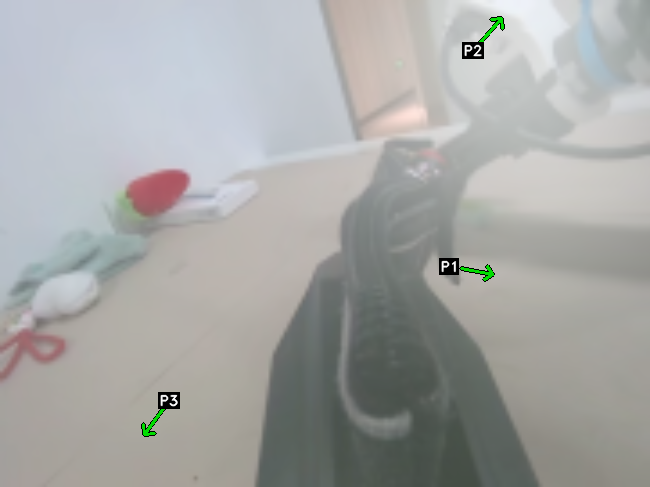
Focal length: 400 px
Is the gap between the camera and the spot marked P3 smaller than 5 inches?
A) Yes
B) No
B
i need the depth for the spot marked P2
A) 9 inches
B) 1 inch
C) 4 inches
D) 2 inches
A
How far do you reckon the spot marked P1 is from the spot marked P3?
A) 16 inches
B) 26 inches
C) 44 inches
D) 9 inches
D
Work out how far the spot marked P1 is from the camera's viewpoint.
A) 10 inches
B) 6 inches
A
